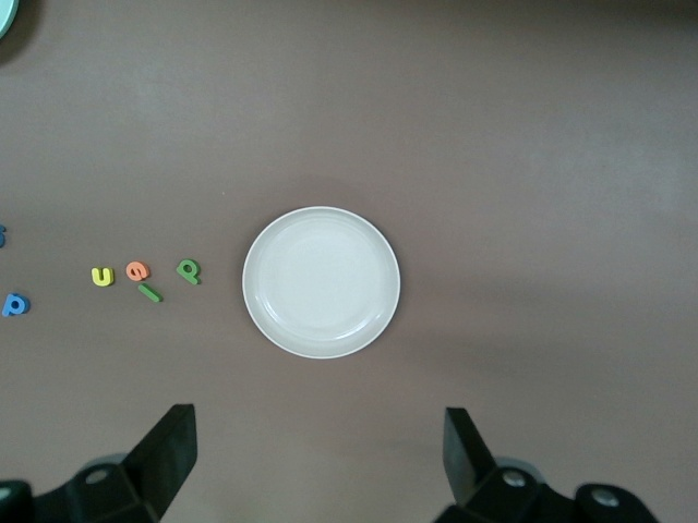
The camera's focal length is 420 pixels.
I'm curious how wide the beige plate is. Tell me briefly.
roughly 199 mm

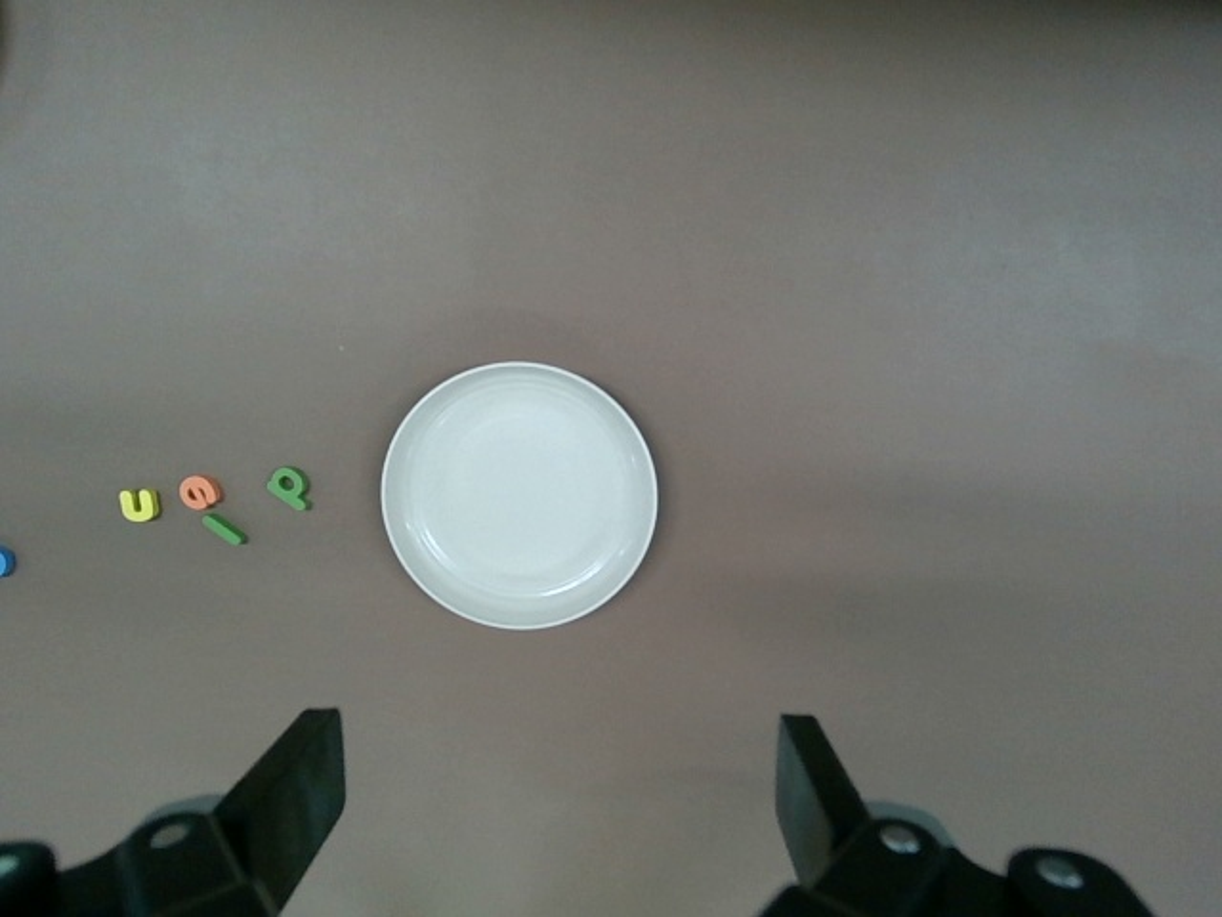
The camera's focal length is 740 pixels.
I'm curious how wide the empty beige plate is. Tell me briefly.
roughly 199 mm

